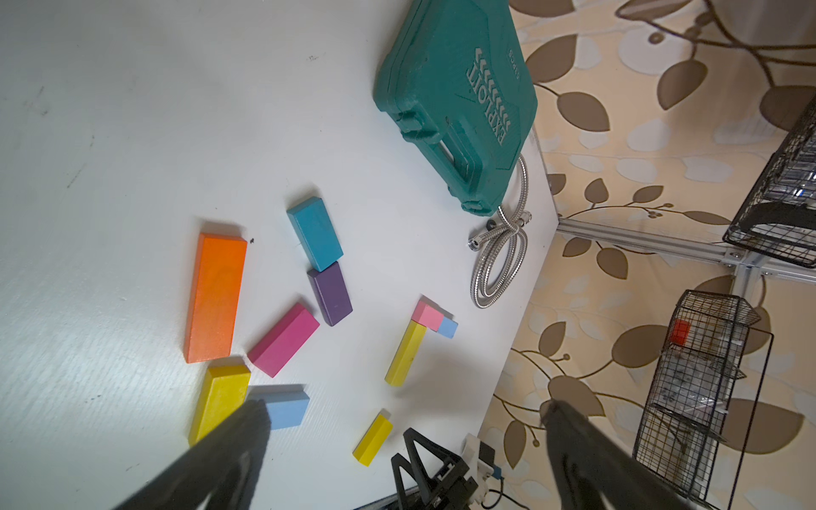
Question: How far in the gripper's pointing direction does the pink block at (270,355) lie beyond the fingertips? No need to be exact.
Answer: roughly 13 cm

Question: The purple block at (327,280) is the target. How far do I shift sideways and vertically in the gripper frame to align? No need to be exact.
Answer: 8 cm left; 6 cm down

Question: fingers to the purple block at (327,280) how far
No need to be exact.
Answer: roughly 20 cm

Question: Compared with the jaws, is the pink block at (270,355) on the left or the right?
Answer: left

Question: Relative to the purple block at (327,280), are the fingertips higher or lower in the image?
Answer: lower

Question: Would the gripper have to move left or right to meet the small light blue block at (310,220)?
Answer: left

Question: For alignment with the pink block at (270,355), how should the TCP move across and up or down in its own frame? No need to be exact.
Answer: 12 cm left; 10 cm down

